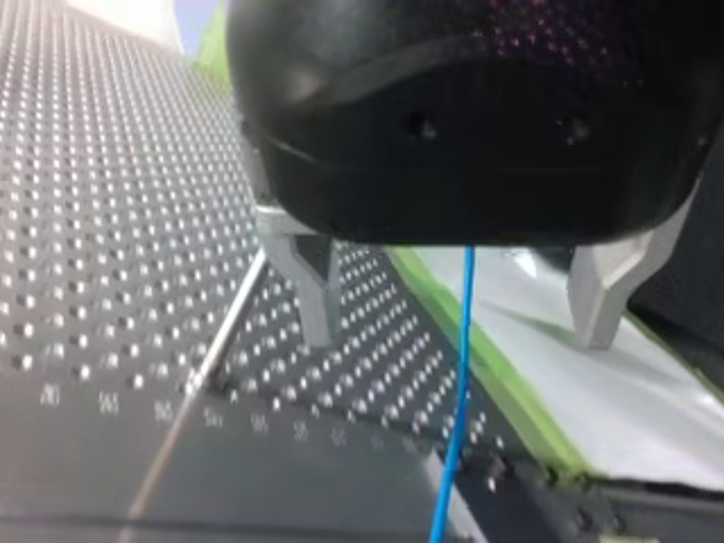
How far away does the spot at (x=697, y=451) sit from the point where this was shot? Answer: ~53.7 cm.
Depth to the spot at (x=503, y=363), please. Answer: ~48.4 cm.
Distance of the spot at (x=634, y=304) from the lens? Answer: ~88.5 cm.
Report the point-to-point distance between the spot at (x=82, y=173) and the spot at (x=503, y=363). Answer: ~29.9 cm.
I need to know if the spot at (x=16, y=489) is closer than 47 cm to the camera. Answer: Yes.
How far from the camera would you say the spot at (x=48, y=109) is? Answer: ~48.4 cm.
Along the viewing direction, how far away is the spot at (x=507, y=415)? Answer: ~41.3 cm.
